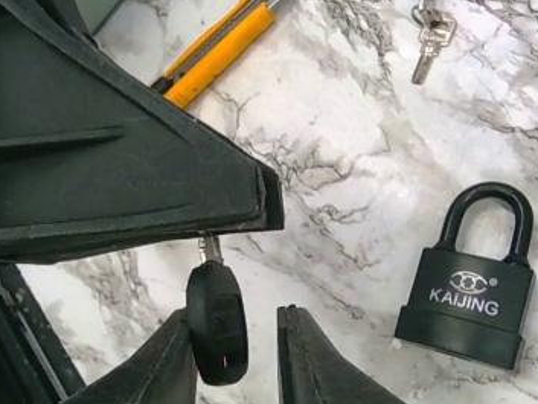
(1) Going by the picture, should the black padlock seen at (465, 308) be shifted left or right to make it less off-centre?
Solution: left
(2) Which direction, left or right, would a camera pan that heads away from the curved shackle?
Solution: left
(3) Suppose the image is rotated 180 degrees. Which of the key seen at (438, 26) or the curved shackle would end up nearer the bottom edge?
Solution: the key
